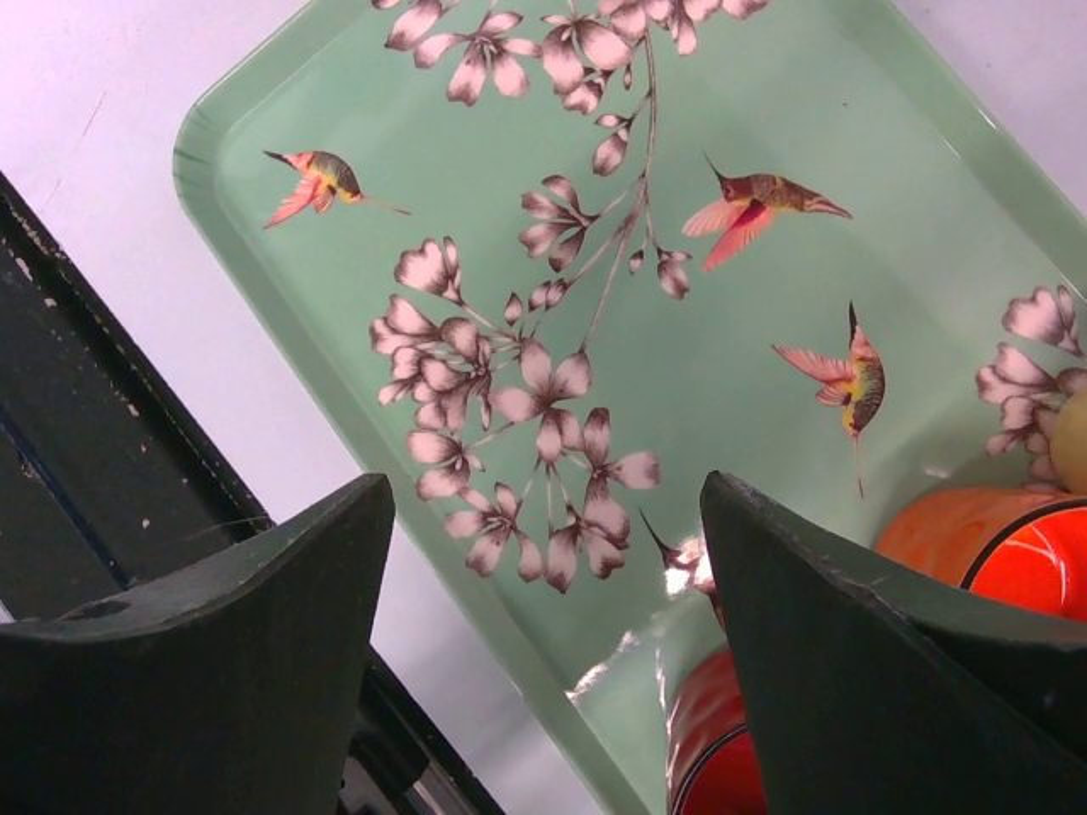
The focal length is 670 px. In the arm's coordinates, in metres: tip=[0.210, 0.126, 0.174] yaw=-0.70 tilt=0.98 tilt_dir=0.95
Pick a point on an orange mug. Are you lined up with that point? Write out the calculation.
Orange mug: pixel (1002, 527)
Where the gripper would land if lowered straight down: (590, 476)
Offset right in the image ≈ 0.133 m
Offset up in the image ≈ -0.016 m
Image right, in the arm's axes = (cos(yaw), sin(yaw)) = (cos(-0.70), sin(-0.70)) = (0.765, -0.644)
Image up, in the arm's axes = (-sin(yaw), cos(yaw)) = (0.644, 0.765)
Move = offset right × image right + offset up × image up = 0.133 × (0.765, -0.644) + (-0.016) × (0.644, 0.765) = (0.091, -0.098) m
Goal = tip + move = (0.210, 0.126) + (0.091, -0.098) = (0.301, 0.028) m
Length of the move = √(0.091² + (-0.098)²) = 0.134 m
Lined up (within 0.02 m)? 0.134 ≥ 0.02, so no
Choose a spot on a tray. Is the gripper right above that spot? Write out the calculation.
Tray: pixel (824, 94)
Where the gripper would land if lowered straight down: (590, 476)
Offset right in the image ≈ 0.108 m
Offset up in the image ≈ 0.170 m
Image right, in the arm's axes = (cos(yaw), sin(yaw)) = (cos(-0.70), sin(-0.70)) = (0.765, -0.644)
Image up, in the arm's axes = (-sin(yaw), cos(yaw)) = (0.644, 0.765)
Move = offset right × image right + offset up × image up = 0.108 × (0.765, -0.644) + 0.170 × (0.644, 0.765) = (0.192, 0.060) m
Goal = tip + move = (0.210, 0.126) + (0.192, 0.060) = (0.402, 0.186) m
Length of the move = √(0.192² + 0.060²) = 0.201 m
Lined up (within 0.02 m)? 0.201 ≥ 0.02, so no
